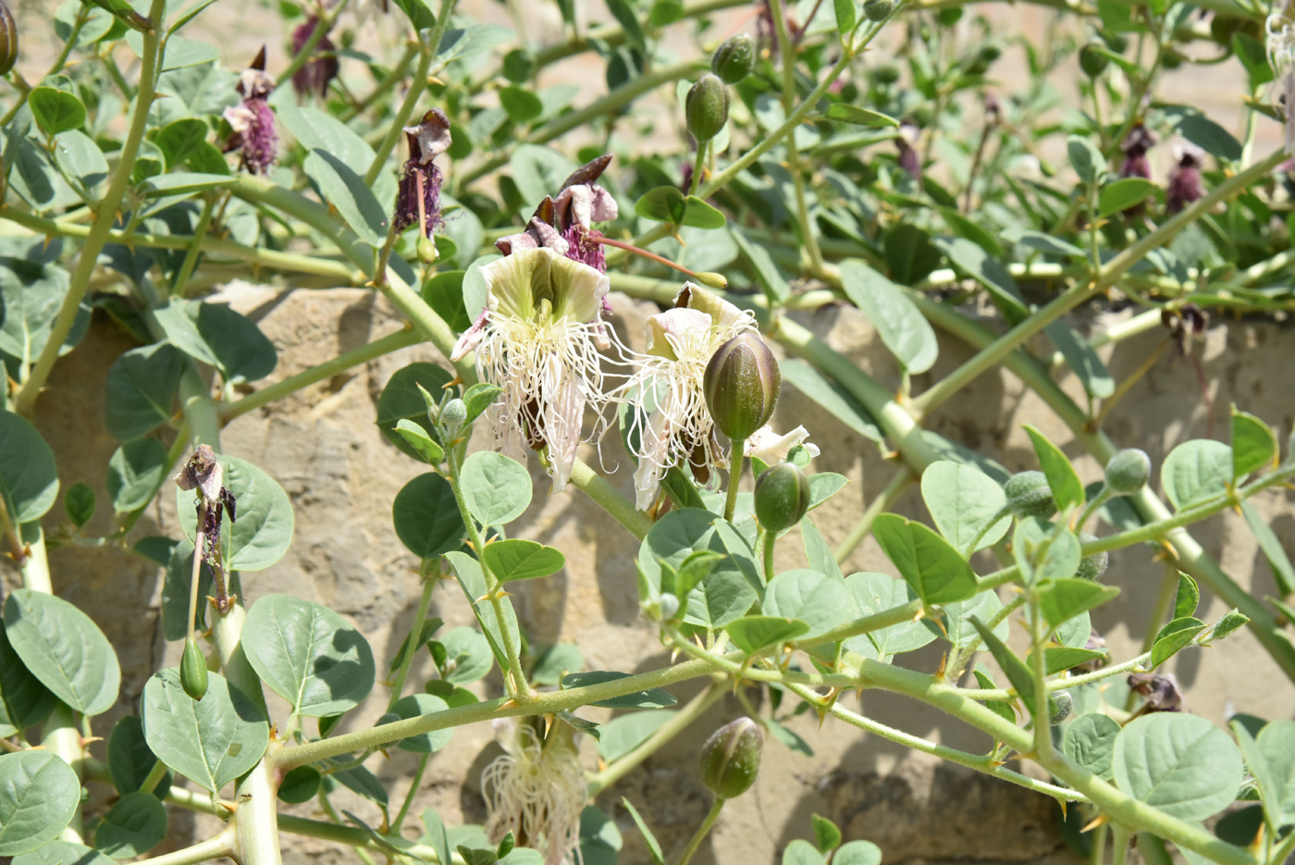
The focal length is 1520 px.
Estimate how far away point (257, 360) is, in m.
0.437
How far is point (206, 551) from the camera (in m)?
0.353
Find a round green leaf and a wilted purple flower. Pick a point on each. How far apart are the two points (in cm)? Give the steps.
Round green leaf: at (308, 655), depth ≈ 35.8 cm
Wilted purple flower: at (423, 174), depth ≈ 37.8 cm
Gap in the image plane ≈ 11.9 cm
Depth gap = 37.8 - 35.8 = 2.0 cm
Total distance = √(gap in the image plane² + depth gap²) = √(11.9² + 2.0²) = 12.1 cm
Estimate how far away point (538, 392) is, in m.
0.333
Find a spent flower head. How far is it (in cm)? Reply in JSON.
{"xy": [539, 353], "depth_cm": 33.3}
